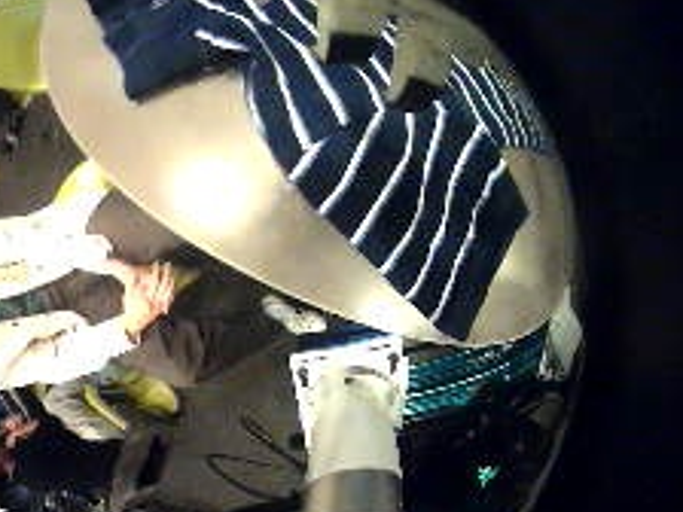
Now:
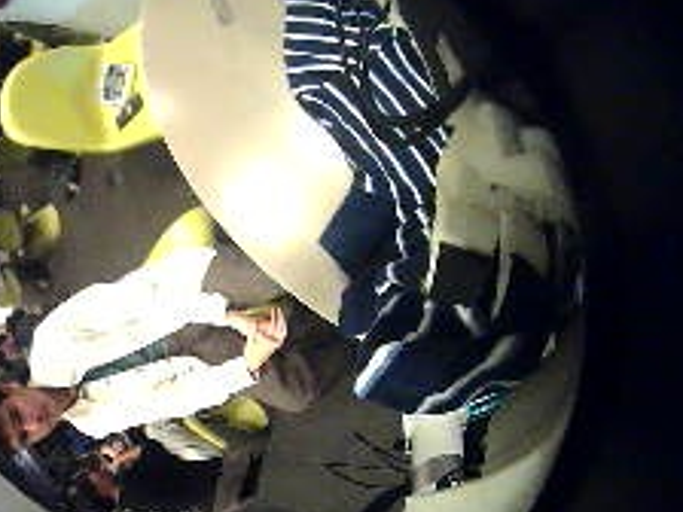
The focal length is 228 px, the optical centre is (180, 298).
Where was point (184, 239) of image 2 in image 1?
[88, 183]
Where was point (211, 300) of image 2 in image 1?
[93, 242]
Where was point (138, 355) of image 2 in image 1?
[14, 303]
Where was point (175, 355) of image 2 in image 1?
[56, 309]
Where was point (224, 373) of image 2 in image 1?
[104, 334]
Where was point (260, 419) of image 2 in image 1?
[171, 403]
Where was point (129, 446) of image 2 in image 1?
[27, 419]
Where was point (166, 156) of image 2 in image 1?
hidden
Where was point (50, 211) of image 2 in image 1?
out of view
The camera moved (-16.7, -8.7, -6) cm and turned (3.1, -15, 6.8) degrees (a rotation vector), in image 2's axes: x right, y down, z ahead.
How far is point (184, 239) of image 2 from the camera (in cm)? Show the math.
In image 1: (88, 183)
Lens distortion: too large to triangulate
Depth: about 74.8 cm
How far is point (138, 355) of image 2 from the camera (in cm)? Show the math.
In image 1: (14, 303)
Lens distortion: too large to triangulate
Depth: about 72.1 cm
